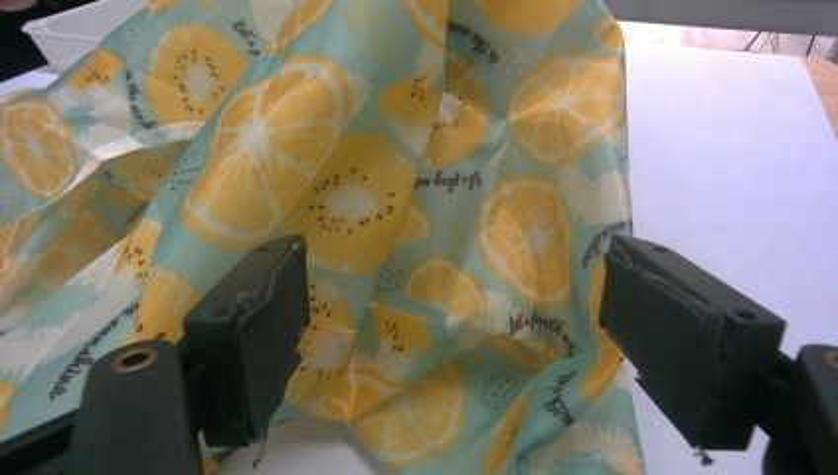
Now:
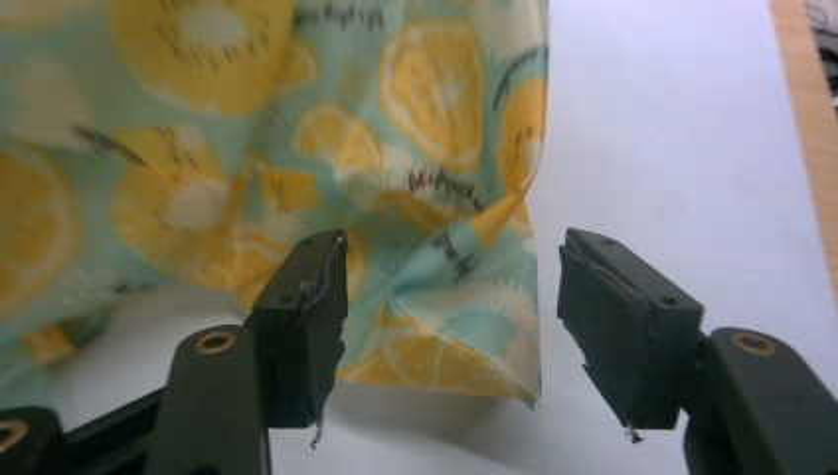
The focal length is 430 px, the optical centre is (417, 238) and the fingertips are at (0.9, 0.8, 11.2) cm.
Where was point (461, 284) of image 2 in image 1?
[564, 432]
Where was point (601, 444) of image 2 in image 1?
out of view
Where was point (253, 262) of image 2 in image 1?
[368, 395]
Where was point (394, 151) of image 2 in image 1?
[495, 297]
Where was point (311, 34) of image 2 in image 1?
[424, 198]
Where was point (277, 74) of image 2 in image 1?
[396, 232]
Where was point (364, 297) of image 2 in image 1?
[469, 439]
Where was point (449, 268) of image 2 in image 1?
[558, 422]
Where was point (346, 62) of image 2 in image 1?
[453, 219]
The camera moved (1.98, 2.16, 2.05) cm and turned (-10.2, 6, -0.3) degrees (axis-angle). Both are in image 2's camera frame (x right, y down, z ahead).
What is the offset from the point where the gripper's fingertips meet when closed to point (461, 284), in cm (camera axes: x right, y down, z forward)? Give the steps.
Same point in image 1: (564, 432)
Lens distortion: small
Without the rotation = (564, 432) rotated by (10.2, -6, 0.3) degrees = (507, 342)
Parallax in y = 342 - 284 = 58 px
Pixels from centre = 342 - 238 = 104 px
Depth = (focal length * move down - pixels from centre * move ahead) / parallax = (430 * 2.16 - 104 * 2.05) / 58 = (928.8 - 213.2) / 58 = 715.6 / 58 = 12.3 cm
Right of the camera = (x - centre x) * depth / focal length = (461 - 417) * 12.3 / 430 = 1.3 cm
Down from the camera = (y - centre y) * depth / focal length = (284 - 238) * 12.3 / 430 = 1.3 cm
Offset = (right, down, depth) - fingertips = (1.3, 1.3, 12.3) - (0.9, 0.8, 11.2) = (0.4, 0.5, 1.1) cm
Between the fingers? maybe
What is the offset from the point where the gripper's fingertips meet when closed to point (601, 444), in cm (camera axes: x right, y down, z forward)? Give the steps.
Same point in image 1: out of view, so can't triangulate
Estimated depth ~ 13.8 cm
Right of the camera = (x - centre x) * depth / focal length = (601 - 417) * 13.8 / 430 = 5.9 cm
Down from the camera = (y - centre y) * depth / focal length = (444 - 238) * 13.8 / 430 = 6.6 cm
Offset = (right, down, depth) - fingertips = (5.9, 6.6, 13.8) - (0.9, 0.8, 11.2) = (5.0, 5.8, 2.6) cm
Between the fingers? no
